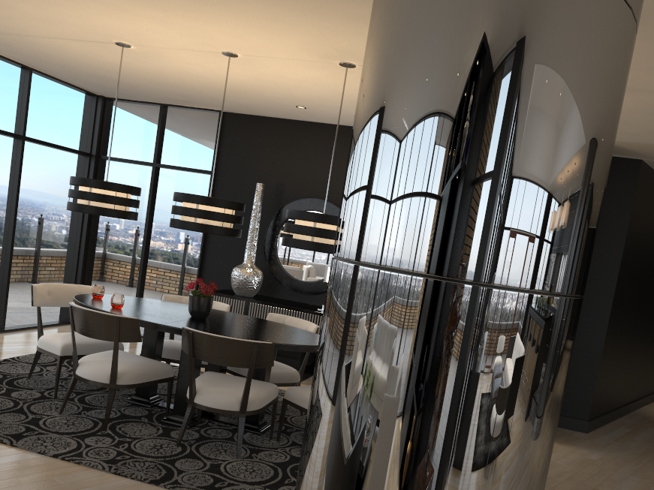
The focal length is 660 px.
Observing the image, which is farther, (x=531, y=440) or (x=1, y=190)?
(x=1, y=190)

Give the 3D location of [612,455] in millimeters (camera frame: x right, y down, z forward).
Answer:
(2559, 1887, 5803)

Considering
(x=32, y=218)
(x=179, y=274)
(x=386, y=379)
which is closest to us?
(x=386, y=379)

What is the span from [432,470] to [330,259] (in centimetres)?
603

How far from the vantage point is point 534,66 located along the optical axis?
1.23 m

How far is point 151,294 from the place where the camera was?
7.82 meters

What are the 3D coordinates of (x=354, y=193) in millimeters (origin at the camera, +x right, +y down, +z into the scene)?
(57, -105, 1382)

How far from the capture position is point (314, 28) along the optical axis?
4.10 meters

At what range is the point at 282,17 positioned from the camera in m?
3.99

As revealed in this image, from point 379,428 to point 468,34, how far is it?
741 millimetres

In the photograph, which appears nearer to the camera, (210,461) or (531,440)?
(531,440)

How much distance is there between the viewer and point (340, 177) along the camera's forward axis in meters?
7.27

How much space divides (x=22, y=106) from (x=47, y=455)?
4291 millimetres

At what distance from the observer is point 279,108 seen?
691cm

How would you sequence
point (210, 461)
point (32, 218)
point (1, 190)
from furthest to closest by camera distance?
point (32, 218) > point (1, 190) > point (210, 461)

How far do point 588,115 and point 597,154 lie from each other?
0.32 feet

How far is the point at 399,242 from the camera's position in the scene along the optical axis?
1.25 metres

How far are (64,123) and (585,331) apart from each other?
5.99 m

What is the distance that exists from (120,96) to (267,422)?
14.7 feet

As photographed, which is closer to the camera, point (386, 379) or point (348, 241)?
point (386, 379)

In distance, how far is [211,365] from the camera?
205 inches

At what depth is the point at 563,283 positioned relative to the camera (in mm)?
1344

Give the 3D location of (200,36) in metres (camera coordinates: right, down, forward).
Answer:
(-0.86, -1.42, 4.68)
